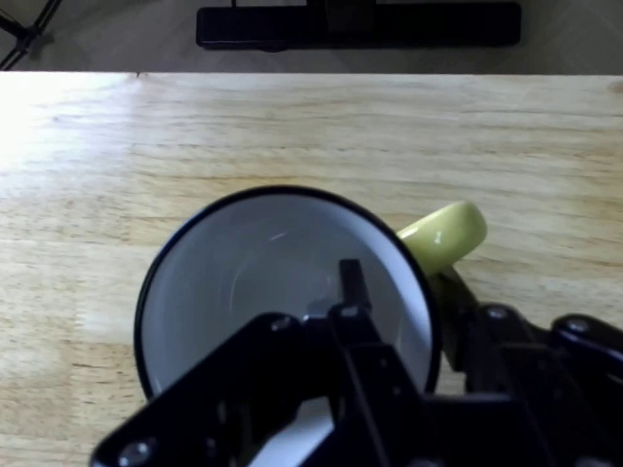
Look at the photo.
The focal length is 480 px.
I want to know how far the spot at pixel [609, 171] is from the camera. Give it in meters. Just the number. 0.22
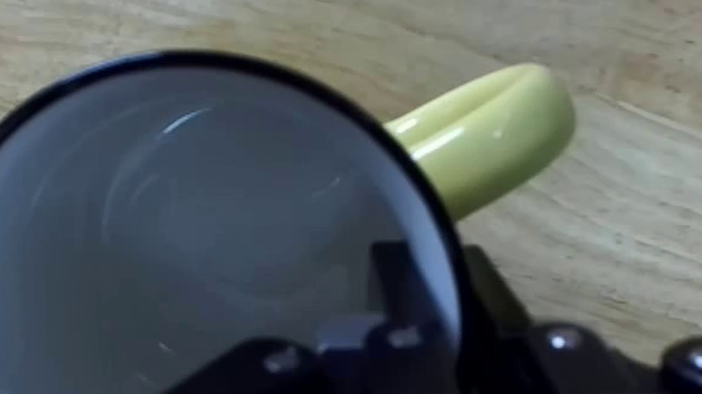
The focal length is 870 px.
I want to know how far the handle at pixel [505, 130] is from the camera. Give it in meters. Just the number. 0.18
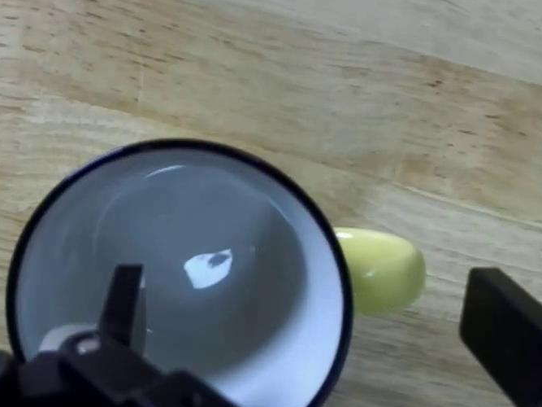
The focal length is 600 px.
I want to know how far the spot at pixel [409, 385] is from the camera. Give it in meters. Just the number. 0.27
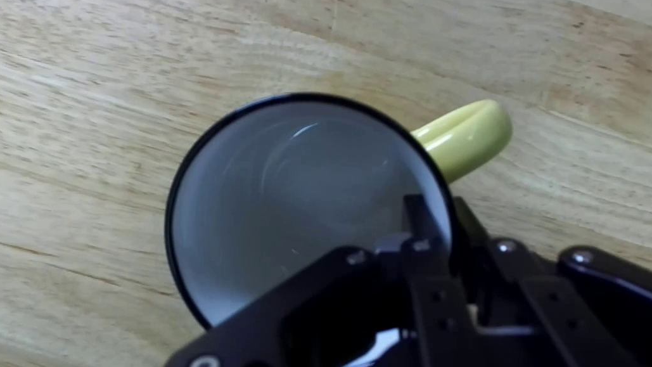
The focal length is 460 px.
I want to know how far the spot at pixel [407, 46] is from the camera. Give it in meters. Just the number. 0.22
